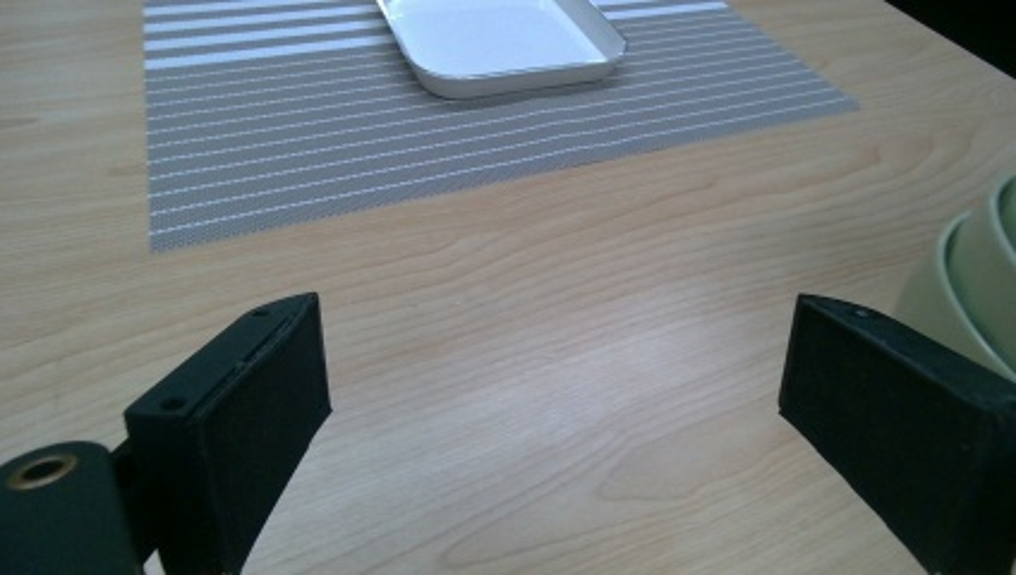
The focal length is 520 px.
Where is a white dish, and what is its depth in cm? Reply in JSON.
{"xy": [485, 46], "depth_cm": 35.8}
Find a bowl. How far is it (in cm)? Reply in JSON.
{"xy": [928, 307], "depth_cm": 18.2}
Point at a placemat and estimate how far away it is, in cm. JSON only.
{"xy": [300, 132], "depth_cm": 28.8}
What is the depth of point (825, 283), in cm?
25.9
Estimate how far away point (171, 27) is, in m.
0.34
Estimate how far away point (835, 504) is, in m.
0.19
